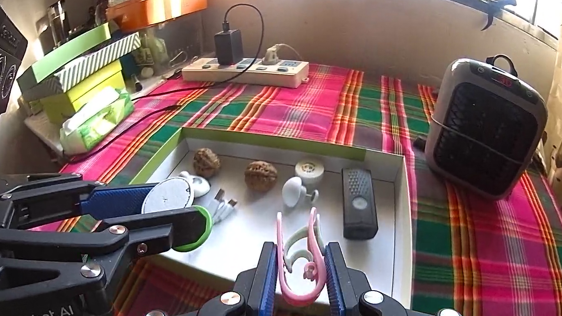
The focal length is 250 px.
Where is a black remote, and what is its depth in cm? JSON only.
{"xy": [360, 215], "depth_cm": 18.8}
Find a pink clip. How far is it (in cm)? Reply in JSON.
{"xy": [315, 269], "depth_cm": 10.8}
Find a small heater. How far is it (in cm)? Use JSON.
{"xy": [488, 123], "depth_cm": 17.8}
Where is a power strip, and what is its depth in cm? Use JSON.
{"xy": [287, 73], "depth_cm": 39.0}
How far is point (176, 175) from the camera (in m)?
0.254
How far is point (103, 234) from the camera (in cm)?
7.3
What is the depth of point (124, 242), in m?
0.078
